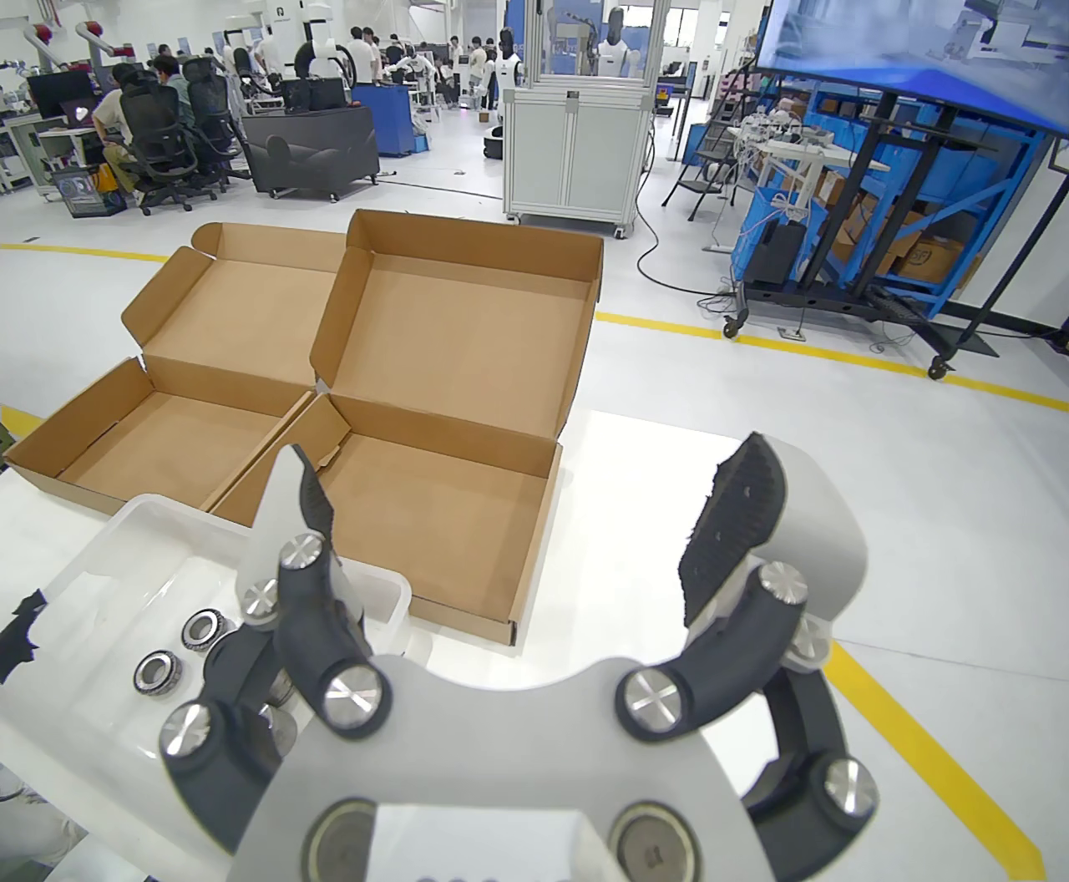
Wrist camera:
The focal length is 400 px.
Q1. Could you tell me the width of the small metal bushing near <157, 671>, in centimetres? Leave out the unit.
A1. 3.9

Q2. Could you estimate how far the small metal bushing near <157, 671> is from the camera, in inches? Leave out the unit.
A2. 13.3

